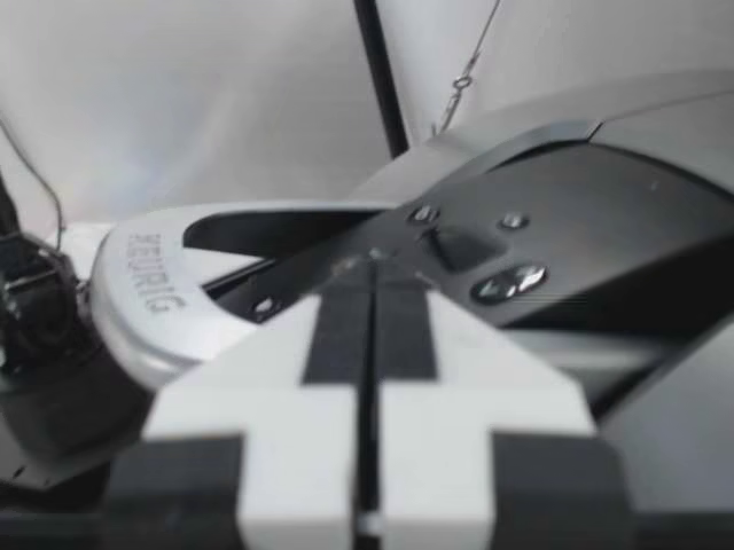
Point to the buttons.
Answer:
[510,282]

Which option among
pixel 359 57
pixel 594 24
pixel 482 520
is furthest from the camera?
pixel 359 57

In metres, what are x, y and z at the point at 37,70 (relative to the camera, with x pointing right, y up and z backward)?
(-0.386, 0.255, -0.861)

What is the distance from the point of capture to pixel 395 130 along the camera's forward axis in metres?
0.797

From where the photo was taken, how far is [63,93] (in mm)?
873

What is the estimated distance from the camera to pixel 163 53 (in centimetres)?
81.0

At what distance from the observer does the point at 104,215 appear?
98.2 cm

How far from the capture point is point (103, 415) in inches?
24.29

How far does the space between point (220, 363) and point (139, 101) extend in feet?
2.769

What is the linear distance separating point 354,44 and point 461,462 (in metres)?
0.736

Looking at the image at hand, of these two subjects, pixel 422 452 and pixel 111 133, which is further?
pixel 111 133

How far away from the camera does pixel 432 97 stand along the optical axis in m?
0.709

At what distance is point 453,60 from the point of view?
648 millimetres

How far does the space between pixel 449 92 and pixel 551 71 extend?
0.514 ft

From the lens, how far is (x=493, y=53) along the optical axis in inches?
23.19

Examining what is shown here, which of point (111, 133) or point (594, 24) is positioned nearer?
point (594, 24)

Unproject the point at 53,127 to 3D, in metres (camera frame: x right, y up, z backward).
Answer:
(-0.387, 0.197, -0.909)

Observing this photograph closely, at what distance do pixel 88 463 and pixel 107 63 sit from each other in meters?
0.468
